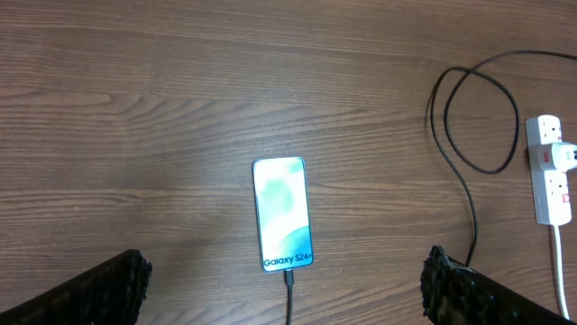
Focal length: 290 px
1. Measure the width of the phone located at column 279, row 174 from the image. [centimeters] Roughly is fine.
I'd put it at 7cm.
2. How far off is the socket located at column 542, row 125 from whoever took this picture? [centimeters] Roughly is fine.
It's roughly 55cm from the lens.
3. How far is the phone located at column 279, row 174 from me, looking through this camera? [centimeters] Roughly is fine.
42cm.
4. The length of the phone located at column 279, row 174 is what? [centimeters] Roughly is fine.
It's about 16cm long.
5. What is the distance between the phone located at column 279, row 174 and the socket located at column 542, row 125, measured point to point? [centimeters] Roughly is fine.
51cm or so.
